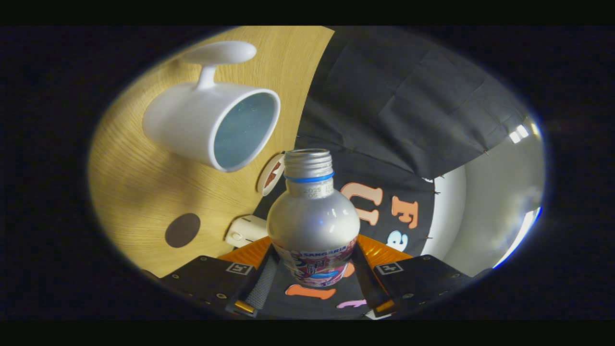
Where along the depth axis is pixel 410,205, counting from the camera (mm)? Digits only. 856
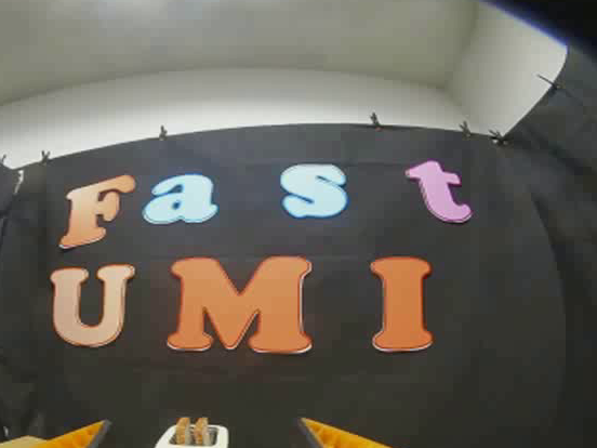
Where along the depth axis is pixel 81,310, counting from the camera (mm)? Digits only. 812
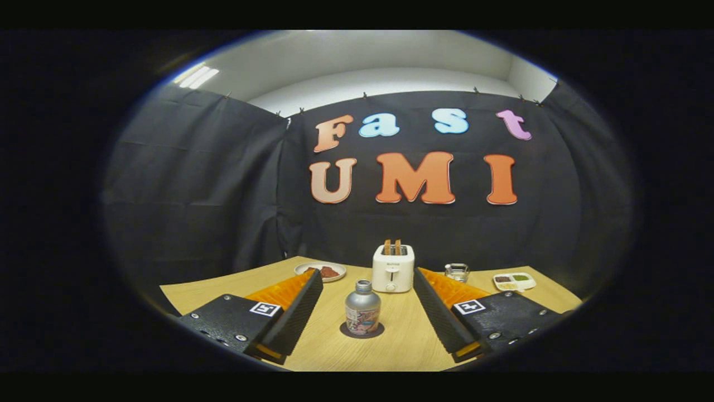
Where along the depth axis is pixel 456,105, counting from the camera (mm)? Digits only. 683
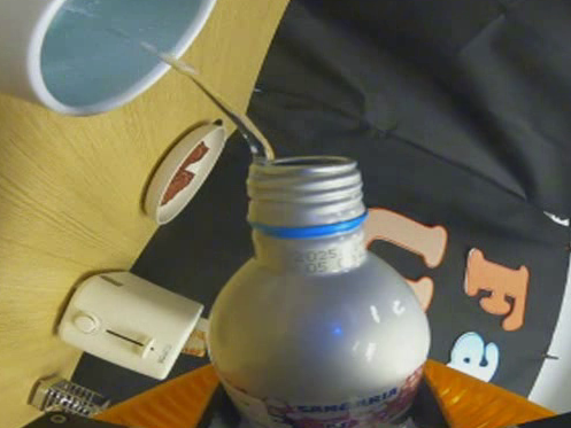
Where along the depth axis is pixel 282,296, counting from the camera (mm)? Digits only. 92
